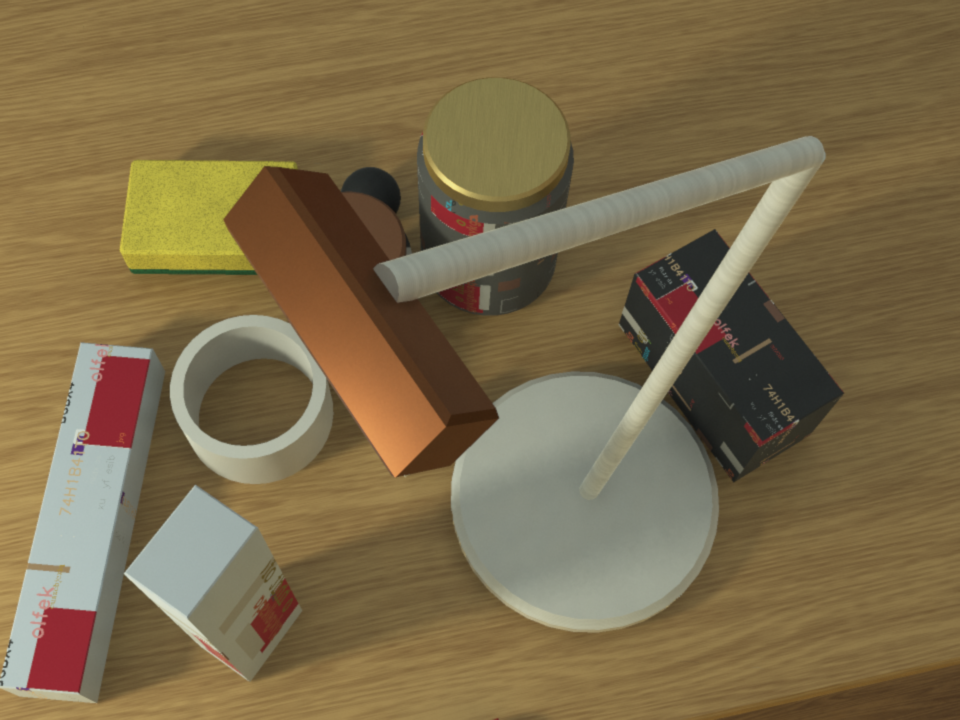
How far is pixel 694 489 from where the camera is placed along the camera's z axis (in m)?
0.71

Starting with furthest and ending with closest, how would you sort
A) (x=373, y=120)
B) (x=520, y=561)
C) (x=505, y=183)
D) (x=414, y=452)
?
(x=373, y=120)
(x=520, y=561)
(x=505, y=183)
(x=414, y=452)

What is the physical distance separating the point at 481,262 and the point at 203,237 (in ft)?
1.52

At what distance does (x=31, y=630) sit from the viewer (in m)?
0.65

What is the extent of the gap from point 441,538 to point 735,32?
1.430 feet

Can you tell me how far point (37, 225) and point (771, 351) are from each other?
48.3cm

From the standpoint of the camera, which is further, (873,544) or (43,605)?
(873,544)

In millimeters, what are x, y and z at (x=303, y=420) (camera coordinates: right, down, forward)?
(-103, 35, 689)

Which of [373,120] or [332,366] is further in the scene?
[373,120]

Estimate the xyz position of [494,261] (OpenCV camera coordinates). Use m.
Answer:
(0.004, -0.028, 0.333)

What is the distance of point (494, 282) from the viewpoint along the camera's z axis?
723 millimetres

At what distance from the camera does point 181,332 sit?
0.76 meters

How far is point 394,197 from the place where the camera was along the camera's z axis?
0.77 m

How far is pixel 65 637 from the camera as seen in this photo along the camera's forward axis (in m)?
0.65

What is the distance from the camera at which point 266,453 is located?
68.0 centimetres

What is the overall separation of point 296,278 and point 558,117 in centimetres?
37.7

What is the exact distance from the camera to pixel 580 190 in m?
0.81
